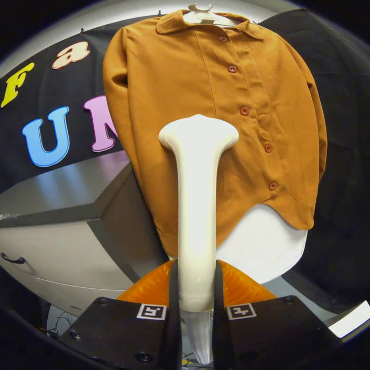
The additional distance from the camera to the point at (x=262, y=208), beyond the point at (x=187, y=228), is 17 cm.
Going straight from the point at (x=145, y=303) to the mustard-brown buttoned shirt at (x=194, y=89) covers 32 cm.
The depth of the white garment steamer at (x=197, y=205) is 14 cm.
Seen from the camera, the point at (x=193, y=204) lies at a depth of 14 cm.
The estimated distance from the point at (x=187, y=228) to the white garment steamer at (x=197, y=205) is 2 cm.
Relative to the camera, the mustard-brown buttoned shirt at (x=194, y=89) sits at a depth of 25 cm.
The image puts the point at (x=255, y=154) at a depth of 27 cm.
